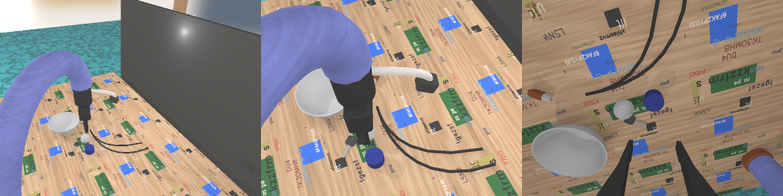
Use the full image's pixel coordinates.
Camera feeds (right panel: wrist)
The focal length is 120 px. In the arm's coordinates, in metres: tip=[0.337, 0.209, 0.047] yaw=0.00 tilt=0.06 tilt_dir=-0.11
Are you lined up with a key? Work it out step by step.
Key: pixel (633, 121)
Spot straight below the gripper: (649, 103)
Error right in the image ≈ -0.036 m
Error up in the image ≈ -0.060 m
Image right, in the arm's axes = (cos(yaw), sin(yaw)) = (cos(0.00), sin(0.00)) = (1.000, 0.000)
Image up, in the arm's axes = (-sin(yaw), cos(yaw)) = (0.000, 1.000)
Move = error right · image right + error up · image up = -0.036 · (1.000, 0.000) + (-0.060) · (0.000, 1.000) = (-0.036, -0.060) m
Target = tip + move = (0.337, 0.209) + (-0.036, -0.060) = (0.301, 0.149) m
Length of the move = √((-0.036)² + (-0.060)²) = 0.070 m
Lined up (within 0.02 m)? 0.070 ≥ 0.02, so no
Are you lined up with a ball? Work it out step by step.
Ball: pixel (623, 109)
Spot straight below the gripper: (649, 103)
Error right in the image ≈ -0.051 m
Error up in the image ≈ -0.006 m
Image right, in the arm's axes = (cos(yaw), sin(yaw)) = (cos(0.00), sin(0.00)) = (1.000, 0.000)
Image up, in the arm's axes = (-sin(yaw), cos(yaw)) = (0.000, 1.000)
Move = error right · image right + error up · image up = -0.051 · (1.000, 0.000) + (-0.006) · (0.000, 1.000) = (-0.051, -0.006) m
Target = tip + move = (0.337, 0.209) + (-0.051, -0.006) = (0.286, 0.203) m
Length of the move = √((-0.051)² + (-0.006)²) = 0.051 m
Lined up (within 0.02 m)? 0.051 ≥ 0.02, so no
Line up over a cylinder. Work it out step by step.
Cylinder: pixel (653, 100)
Spot straight below the gripper: (649, 103)
Error right in the image ≈ 0.008 m
Error up in the image ≈ 0.006 m
Image right, in the arm's axes = (cos(yaw), sin(yaw)) = (cos(0.00), sin(0.00)) = (1.000, 0.000)
Image up, in the arm's axes = (-sin(yaw), cos(yaw)) = (0.000, 1.000)
Move = error right · image right + error up · image up = 0.008 · (1.000, 0.000) + 0.006 · (0.000, 1.000) = (0.008, 0.006) m
Target = tip + move = (0.337, 0.209) + (0.008, 0.006) = (0.345, 0.215) m
Length of the move = √(0.008² + 0.006²) = 0.010 m
Lined up already (within 0.02 m)? 0.010 < 0.02, so yes
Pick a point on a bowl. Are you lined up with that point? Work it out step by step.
Bowl: pixel (570, 150)
Spot straight below the gripper: (649, 103)
Error right in the image ≈ -0.199 m
Error up in the image ≈ -0.147 m
Image right, in the arm's axes = (cos(yaw), sin(yaw)) = (cos(0.00), sin(0.00)) = (1.000, 0.000)
Image up, in the arm's axes = (-sin(yaw), cos(yaw)) = (0.000, 1.000)
Move = error right · image right + error up · image up = -0.199 · (1.000, 0.000) + (-0.147) · (0.000, 1.000) = (-0.199, -0.147) m
Target = tip + move = (0.337, 0.209) + (-0.199, -0.147) = (0.138, 0.062) m
Length of the move = √((-0.199)² + (-0.147)²) = 0.247 m
Lined up (within 0.02 m)? 0.247 ≥ 0.02, so no
